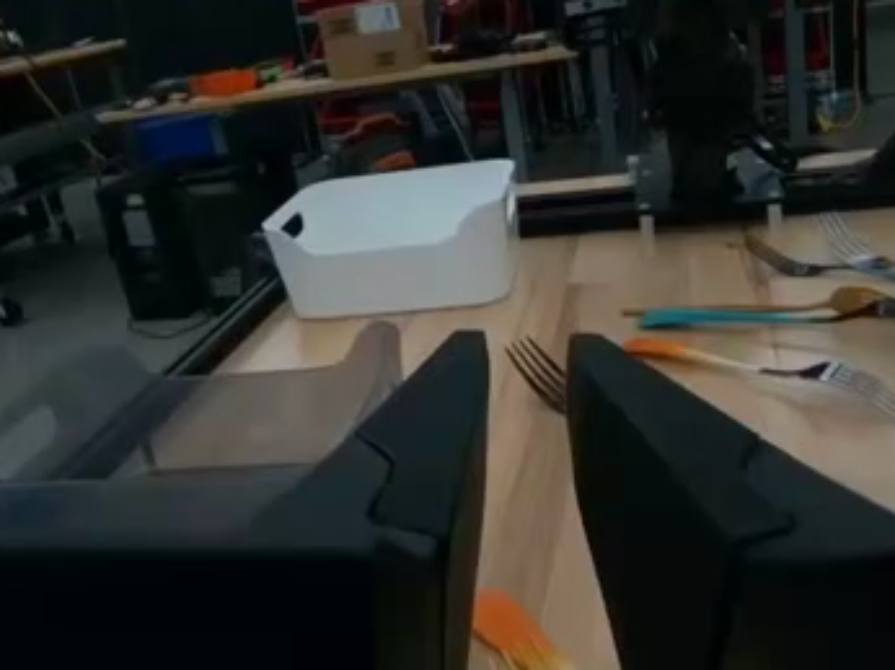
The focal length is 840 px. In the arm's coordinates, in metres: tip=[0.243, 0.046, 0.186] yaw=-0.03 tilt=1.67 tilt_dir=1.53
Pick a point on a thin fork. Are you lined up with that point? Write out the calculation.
Thin fork: pixel (547, 378)
Going straight down, the gripper lands: below the image
Error right in the image ≈ 0.015 m
Error up in the image ≈ 0.379 m
Image right, in the arm's axes = (cos(yaw), sin(yaw)) = (cos(-0.03), sin(-0.03)) = (1.000, -0.030)
Image up, in the arm's axes = (-sin(yaw), cos(yaw)) = (0.030, 1.000)
Move = error right × image right + error up × image up = 0.015 × (1.000, -0.030) + 0.379 × (0.030, 1.000) = (0.026, 0.379) m
Target = tip + move = (0.243, 0.046) + (0.026, 0.379) = (0.269, 0.425) m
Length of the move = √(0.026² + 0.379²) = 0.380 m
Lined up (within 0.02 m)? 0.380 ≥ 0.02, so no
